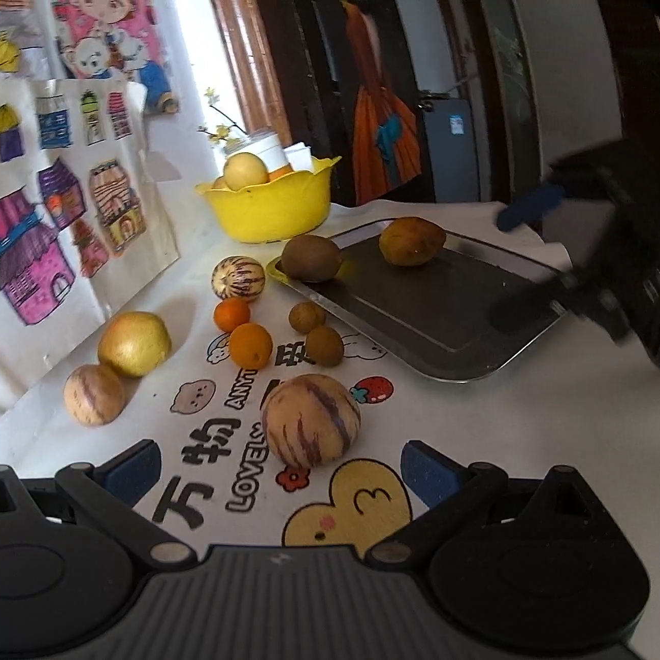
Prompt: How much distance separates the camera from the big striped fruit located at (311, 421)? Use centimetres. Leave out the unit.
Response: 17.3

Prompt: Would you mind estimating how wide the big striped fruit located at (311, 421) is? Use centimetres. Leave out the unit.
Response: 4.9

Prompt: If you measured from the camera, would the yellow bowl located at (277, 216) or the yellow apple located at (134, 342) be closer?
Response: yellow apple

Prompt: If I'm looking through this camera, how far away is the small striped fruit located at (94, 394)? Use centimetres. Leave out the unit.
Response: 24.6

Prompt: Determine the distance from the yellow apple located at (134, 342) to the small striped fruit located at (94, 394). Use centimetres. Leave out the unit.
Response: 5.5

